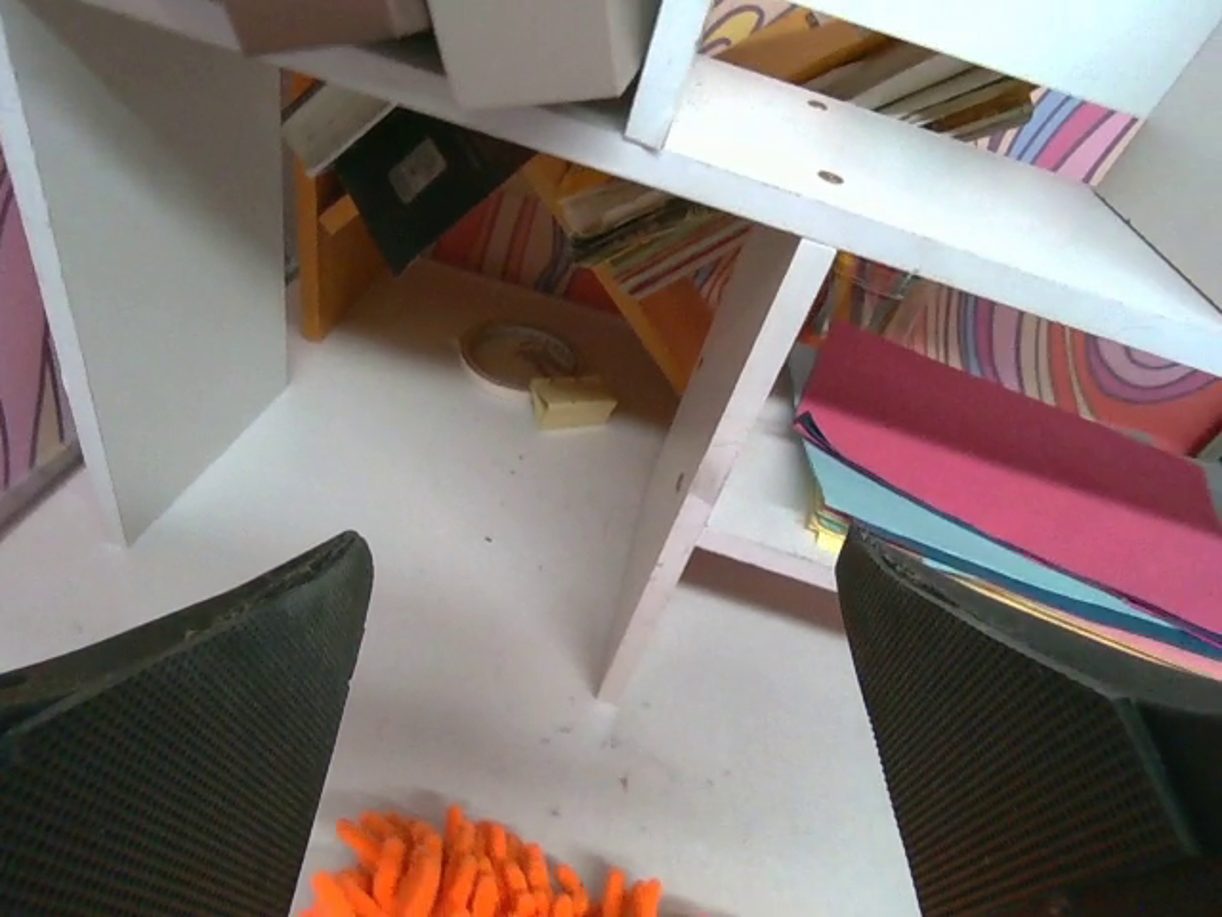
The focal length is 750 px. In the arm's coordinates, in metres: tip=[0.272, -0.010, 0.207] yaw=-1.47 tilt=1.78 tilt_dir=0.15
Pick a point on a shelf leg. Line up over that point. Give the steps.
Shelf leg: at (705, 440)
Going straight down, the gripper lands at: (490, 881)
Offset right in the image ≈ 0.048 m
Offset up in the image ≈ 0.112 m
Image right, in the arm's axes = (cos(yaw), sin(yaw)) = (cos(-1.47), sin(-1.47)) = (0.101, -0.995)
Image up, in the arm's axes = (-sin(yaw), cos(yaw)) = (0.995, 0.101)
Move = offset right × image right + offset up × image up = 0.048 × (0.101, -0.995) + 0.112 × (0.995, 0.101) = (0.116, -0.036) m
Target = tip + move = (0.272, -0.010) + (0.116, -0.036) = (0.388, -0.046) m
Distance to move = √(0.116² + (-0.036)²) = 0.121 m
Lined up already (within 0.02 m)? 0.121 ≥ 0.02, so no
